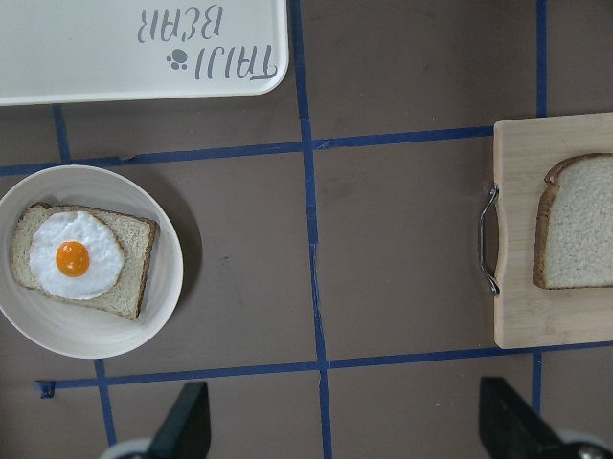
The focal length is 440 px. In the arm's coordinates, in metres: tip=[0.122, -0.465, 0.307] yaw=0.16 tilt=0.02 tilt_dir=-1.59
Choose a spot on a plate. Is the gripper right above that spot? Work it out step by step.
Plate: at (71, 330)
Going straight down, the gripper lands at: (321, 251)
Offset right in the image ≈ -0.267 m
Offset up in the image ≈ -0.079 m
Image right, in the arm's axes = (cos(yaw), sin(yaw)) = (cos(0.16), sin(0.16)) = (0.987, 0.159)
Image up, in the arm's axes = (-sin(yaw), cos(yaw)) = (-0.159, 0.987)
Move = offset right * image right + offset up * image up = -0.267 * (0.987, 0.159) + (-0.079) * (-0.159, 0.987) = (-0.251, -0.120) m
Goal = tip + move = (0.122, -0.465) + (-0.251, -0.120) = (-0.129, -0.585) m
Length of the move = sqrt((-0.251)^2 + (-0.120)^2) = 0.278 m
Lined up (within 0.02 m)? 0.278 >= 0.02, so no
